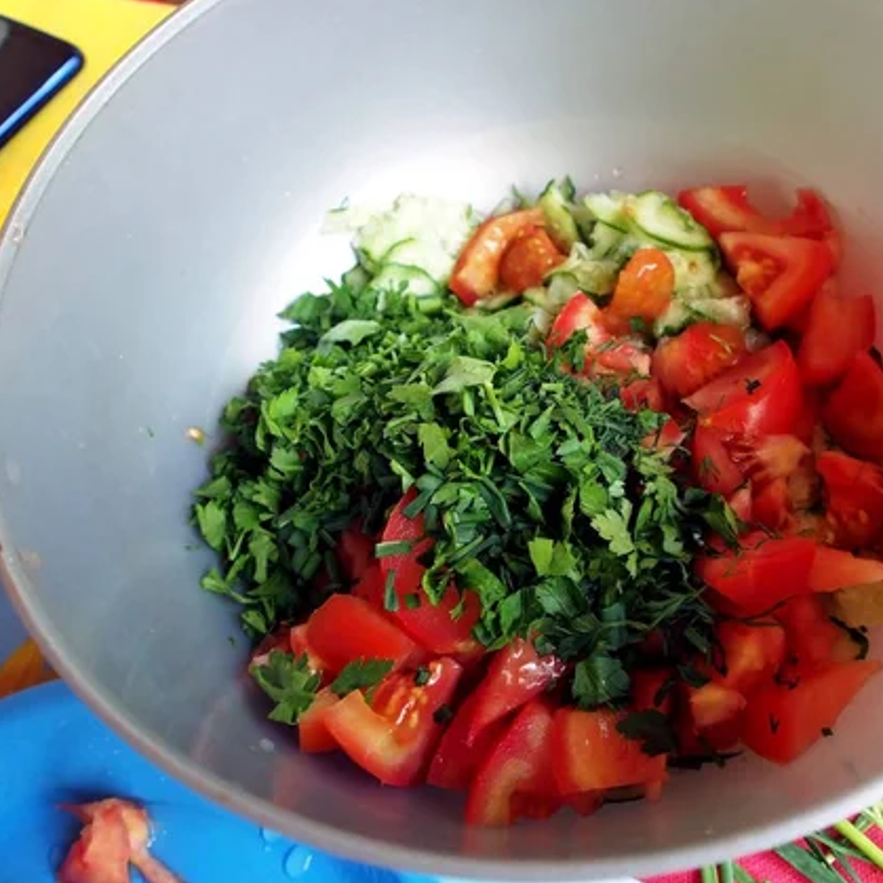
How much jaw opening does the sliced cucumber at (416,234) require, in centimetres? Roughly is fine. around 4 cm
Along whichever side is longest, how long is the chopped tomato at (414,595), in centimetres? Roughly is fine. around 4 cm
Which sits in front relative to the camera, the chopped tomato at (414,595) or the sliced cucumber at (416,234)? the chopped tomato
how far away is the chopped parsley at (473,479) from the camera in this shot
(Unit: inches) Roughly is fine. around 15 in
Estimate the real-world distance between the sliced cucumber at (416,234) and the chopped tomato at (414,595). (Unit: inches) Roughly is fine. around 5 in
